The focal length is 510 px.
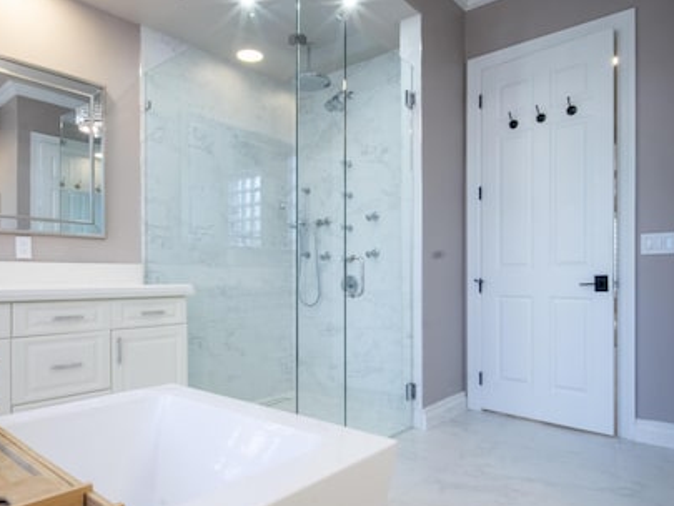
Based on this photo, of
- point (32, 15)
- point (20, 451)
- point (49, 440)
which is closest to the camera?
point (20, 451)

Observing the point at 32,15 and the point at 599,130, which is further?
the point at 599,130

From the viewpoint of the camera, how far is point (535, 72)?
342 centimetres

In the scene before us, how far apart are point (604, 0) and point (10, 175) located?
3448 mm

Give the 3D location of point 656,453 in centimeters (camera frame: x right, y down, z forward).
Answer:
(166, 106, 279)

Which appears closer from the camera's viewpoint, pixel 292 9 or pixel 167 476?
pixel 167 476

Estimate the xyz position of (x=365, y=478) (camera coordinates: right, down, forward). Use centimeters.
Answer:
(5, 39, 87)

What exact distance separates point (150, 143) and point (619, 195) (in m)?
2.76

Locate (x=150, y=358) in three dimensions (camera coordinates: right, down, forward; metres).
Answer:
(-0.91, 0.52, 2.39)

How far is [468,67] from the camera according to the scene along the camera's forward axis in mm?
3696

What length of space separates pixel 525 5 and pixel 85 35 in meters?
2.73

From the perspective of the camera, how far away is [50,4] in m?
2.59

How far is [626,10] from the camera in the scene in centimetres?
313

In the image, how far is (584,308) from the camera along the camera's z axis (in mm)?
3172

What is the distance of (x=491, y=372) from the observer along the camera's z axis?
351 centimetres

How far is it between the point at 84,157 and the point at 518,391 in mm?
3010

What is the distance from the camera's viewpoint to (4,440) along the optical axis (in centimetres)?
84

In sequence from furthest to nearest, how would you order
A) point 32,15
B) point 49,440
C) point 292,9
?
point 292,9 > point 32,15 > point 49,440

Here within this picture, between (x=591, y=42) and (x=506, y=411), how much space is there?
234 cm

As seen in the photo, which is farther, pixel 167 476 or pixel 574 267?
pixel 574 267

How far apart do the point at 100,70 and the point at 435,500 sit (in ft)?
9.13

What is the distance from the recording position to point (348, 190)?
128 inches

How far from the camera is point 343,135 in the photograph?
319cm
